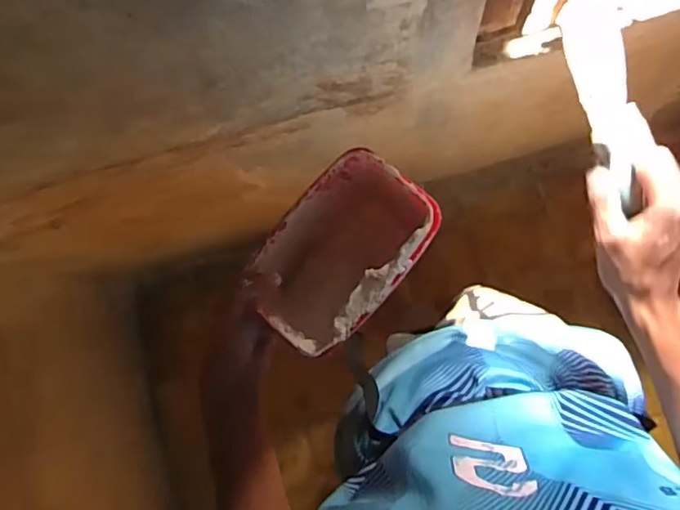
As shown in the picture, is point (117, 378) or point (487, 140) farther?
point (117, 378)

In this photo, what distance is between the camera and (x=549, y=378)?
560mm

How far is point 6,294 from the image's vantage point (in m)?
1.130

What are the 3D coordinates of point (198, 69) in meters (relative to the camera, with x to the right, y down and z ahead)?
(-0.135, -0.176, 0.540)

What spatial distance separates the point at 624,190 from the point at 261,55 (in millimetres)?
344

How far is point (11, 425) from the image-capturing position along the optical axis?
1.057m

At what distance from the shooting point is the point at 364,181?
472 millimetres

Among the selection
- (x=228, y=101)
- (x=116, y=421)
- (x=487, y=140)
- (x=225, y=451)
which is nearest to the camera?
(x=225, y=451)

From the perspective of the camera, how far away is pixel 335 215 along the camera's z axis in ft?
1.597

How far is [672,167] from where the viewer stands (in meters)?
0.450

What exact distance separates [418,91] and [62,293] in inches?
35.41

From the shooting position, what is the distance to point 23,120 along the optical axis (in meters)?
0.534

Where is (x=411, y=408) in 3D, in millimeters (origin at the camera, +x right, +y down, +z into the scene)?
(70, 149, 554)

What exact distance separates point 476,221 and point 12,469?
3.888ft

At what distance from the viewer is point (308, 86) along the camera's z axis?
0.644 meters

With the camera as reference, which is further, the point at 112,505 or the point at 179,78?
the point at 112,505

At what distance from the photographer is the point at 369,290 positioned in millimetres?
435

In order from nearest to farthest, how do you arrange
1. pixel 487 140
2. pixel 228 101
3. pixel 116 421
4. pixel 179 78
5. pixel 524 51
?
pixel 179 78 → pixel 228 101 → pixel 524 51 → pixel 487 140 → pixel 116 421

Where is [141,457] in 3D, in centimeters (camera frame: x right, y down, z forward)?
(-47.4, 48.4, 135.7)

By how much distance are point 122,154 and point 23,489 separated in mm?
746

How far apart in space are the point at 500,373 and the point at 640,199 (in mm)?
205

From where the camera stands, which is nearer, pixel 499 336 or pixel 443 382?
pixel 443 382

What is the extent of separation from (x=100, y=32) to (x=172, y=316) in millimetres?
1239
